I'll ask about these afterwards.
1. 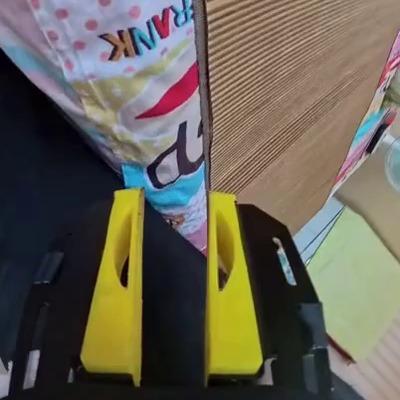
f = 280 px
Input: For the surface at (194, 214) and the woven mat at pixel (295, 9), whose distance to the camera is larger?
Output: The surface at (194, 214)
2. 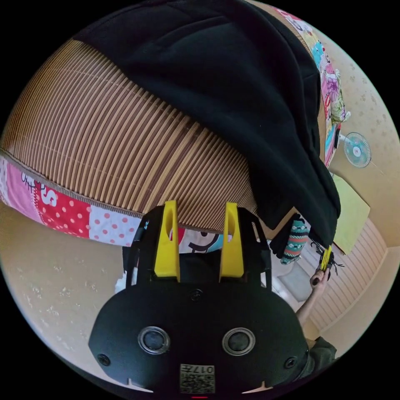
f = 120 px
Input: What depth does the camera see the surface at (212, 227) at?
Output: 32.2 cm
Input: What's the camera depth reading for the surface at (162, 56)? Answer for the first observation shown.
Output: 23.2 cm
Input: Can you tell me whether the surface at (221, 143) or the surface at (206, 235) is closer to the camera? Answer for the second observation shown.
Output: The surface at (221, 143)
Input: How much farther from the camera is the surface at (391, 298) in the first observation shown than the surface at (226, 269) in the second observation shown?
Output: 215.1 cm
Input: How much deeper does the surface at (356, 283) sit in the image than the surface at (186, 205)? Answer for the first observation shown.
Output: 182.7 cm
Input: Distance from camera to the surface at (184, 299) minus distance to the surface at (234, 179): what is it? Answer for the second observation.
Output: -22.2 cm
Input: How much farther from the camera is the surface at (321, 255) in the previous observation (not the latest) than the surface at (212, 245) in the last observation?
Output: 198.9 cm
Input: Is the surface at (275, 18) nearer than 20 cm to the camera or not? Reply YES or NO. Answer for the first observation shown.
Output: NO
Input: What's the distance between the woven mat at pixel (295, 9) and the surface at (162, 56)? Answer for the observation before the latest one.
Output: 23.9 cm
